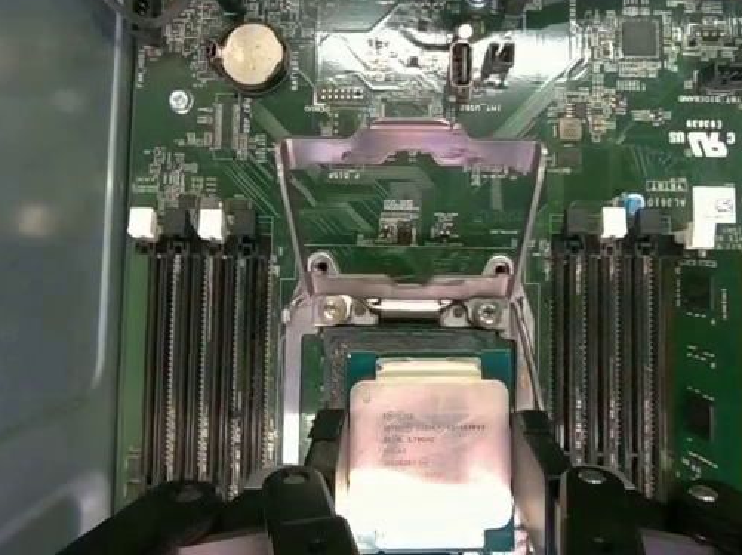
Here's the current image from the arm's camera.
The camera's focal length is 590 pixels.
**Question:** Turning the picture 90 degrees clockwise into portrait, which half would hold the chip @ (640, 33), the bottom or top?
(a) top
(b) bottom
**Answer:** b

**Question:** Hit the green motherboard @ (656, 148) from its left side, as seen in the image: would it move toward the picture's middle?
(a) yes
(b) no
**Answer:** b

